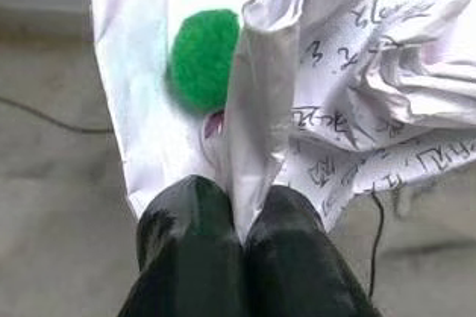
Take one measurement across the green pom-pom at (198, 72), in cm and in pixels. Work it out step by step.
Physical size: about 2.0 cm
Edge pixels: (192, 108), (210, 11)
Size in the image = sqrt((210 - 192)^2 + (108 - 11)^2) = 99 px
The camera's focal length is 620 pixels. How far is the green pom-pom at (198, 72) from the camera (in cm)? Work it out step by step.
Depth = focal length * physical size / size in the image = 620 * 2.0 / 99 = 12.5 cm
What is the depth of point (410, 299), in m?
0.910
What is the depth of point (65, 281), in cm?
96.7
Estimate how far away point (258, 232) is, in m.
0.083
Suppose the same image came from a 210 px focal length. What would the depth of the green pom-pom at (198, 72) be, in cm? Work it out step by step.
Depth = focal length * physical size / size in the image = 210 * 2.0 / 99 = 4.2 cm
